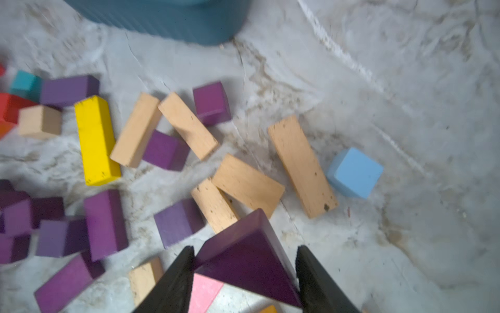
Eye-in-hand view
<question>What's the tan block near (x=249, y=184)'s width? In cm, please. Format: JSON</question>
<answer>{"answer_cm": 3.0}</answer>
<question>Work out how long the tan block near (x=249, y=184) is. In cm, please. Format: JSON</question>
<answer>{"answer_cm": 5.9}</answer>
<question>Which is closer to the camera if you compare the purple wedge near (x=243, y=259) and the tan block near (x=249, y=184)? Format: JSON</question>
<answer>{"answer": "purple wedge"}</answer>
